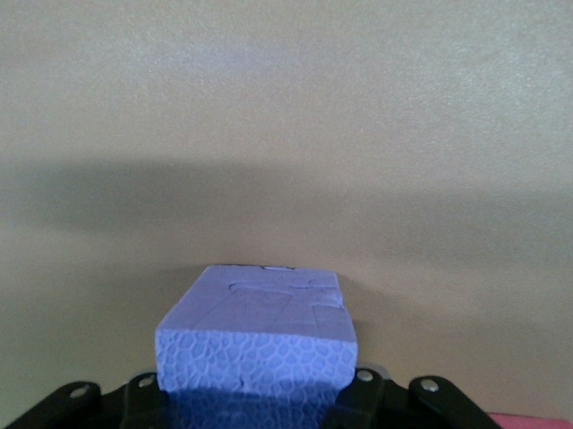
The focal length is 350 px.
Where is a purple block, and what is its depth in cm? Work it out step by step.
Location: (257, 337)
Edges: (156, 346), (356, 346)
Span in pixels = 356 − 156 = 200 px
Physical span ≈ 6.0 cm
Distance from the camera = focal length × physical span ÷ span in pixels = 350 × 6.0 ÷ 200 = 10.5 cm
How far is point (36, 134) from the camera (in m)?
0.16
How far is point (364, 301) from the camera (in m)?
0.16
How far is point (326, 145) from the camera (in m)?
0.15
